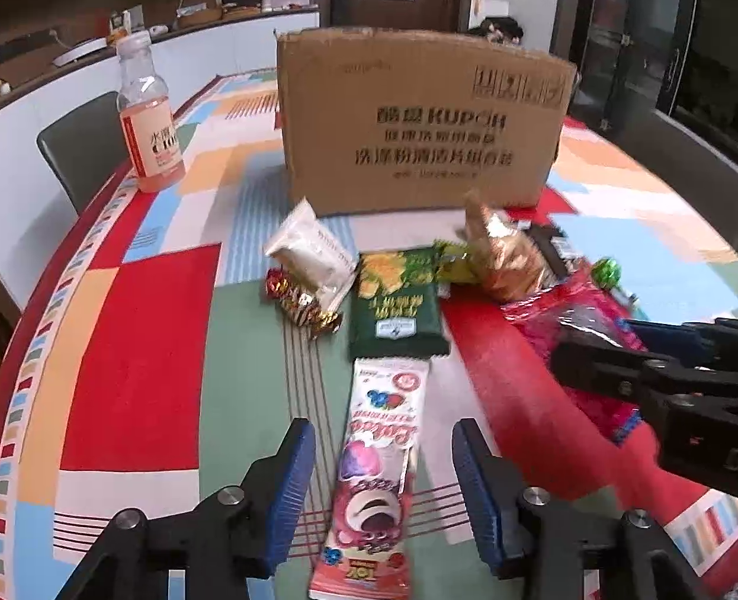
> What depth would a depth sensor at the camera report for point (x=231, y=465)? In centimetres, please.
15.4 centimetres
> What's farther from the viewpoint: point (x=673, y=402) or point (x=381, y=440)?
Point (x=381, y=440)
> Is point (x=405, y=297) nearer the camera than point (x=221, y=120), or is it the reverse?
Point (x=405, y=297)
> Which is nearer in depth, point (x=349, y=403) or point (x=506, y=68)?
Point (x=349, y=403)
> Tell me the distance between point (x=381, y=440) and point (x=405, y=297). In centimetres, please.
8.2 centimetres
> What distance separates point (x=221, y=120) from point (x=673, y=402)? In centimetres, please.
68.3 centimetres
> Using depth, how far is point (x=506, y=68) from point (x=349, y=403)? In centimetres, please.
25.4 centimetres
